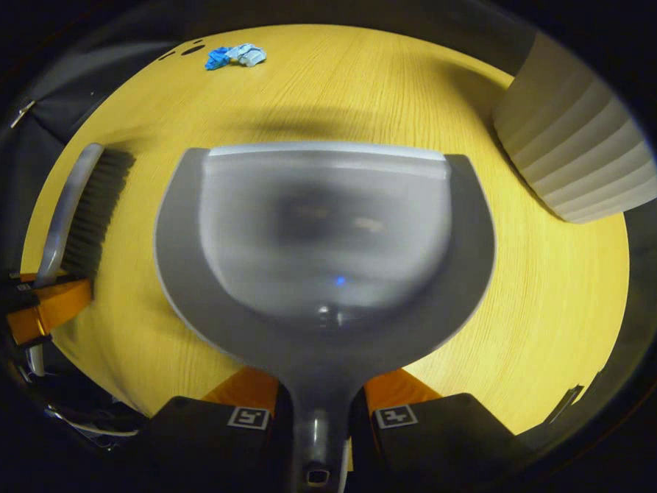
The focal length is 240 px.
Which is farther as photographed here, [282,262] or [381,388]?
[282,262]

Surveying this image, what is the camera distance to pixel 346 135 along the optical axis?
6.43 inches

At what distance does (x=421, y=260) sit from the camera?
0.144 metres

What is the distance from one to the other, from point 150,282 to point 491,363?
266 mm

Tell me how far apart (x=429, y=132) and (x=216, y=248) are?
7.80 inches

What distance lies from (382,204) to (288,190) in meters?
0.063

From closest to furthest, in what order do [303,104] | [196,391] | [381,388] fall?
[381,388], [196,391], [303,104]

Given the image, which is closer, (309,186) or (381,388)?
(381,388)

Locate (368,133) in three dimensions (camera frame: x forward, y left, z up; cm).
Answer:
(16.4, -3.2, 10.0)

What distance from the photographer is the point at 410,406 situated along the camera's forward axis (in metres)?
0.064

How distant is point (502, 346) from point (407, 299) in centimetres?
9.7

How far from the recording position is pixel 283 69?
0.605ft

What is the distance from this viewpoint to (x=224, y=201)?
5.88 inches

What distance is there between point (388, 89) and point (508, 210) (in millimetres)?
170

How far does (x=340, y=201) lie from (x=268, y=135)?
8.6 cm

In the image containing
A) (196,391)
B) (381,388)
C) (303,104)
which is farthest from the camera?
(303,104)

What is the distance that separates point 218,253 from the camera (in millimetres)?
144

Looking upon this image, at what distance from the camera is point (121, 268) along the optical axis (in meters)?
0.137

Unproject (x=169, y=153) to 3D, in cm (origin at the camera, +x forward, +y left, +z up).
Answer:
(15.8, 13.9, 9.4)

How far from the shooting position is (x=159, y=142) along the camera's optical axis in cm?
16.1

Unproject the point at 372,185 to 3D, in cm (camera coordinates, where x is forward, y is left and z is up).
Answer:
(15.1, -3.0, 4.6)

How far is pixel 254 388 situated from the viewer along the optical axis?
8.5cm

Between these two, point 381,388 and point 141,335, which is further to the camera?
point 141,335
